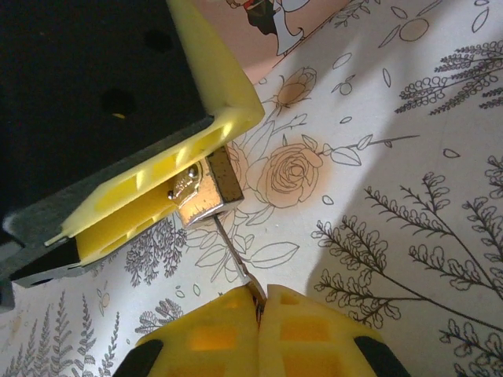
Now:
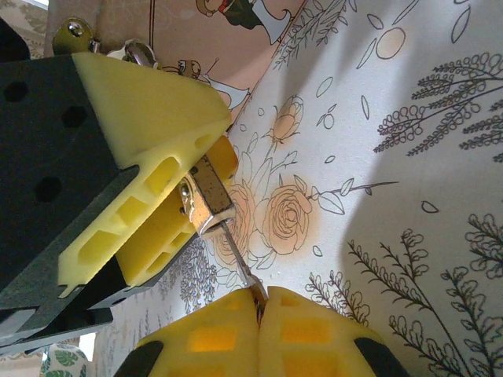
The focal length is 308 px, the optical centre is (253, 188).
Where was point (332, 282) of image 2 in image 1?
[344, 226]
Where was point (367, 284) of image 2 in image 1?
[385, 223]
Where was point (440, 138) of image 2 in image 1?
[461, 101]
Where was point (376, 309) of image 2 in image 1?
[395, 243]
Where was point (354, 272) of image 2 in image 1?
[371, 214]
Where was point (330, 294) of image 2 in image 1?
[342, 237]
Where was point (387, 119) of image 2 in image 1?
[410, 87]
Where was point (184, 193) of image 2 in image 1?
moved
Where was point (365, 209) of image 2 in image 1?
[384, 159]
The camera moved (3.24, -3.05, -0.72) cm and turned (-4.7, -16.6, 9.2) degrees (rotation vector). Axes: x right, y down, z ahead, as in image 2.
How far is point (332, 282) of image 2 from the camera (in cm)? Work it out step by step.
Match in image 1: (344, 226)
Lens distortion: small
Without the rotation = (344, 226) rotated by (4.7, 16.6, -9.2) degrees = (456, 179)
Shift in x = 456 - 332 = 124 px
Pixels from centre = 456 - 253 = 203 px
Depth = (focal length * move right - pixels from centre * move ahead) / shift = (308 * 3.24 - 203 * (-0.72)) / 124 = (997.92 - (-146.16)) / 124 = 1144.08 / 124 = 9.2 cm
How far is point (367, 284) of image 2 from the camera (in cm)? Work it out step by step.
Match in image 1: (385, 223)
Lens distortion: small
Without the rotation = (385, 223) rotated by (4.7, 16.6, -9.2) degrees = (511, 168)
Shift in x = 511 - 367 = 144 px
Pixels from centre = 511 - 253 = 258 px
Depth = (focal length * move right - pixels from centre * move ahead) / shift = (308 * 3.24 - 258 * (-0.72)) / 144 = (997.92 - (-185.76)) / 144 = 1183.68 / 144 = 8.2 cm
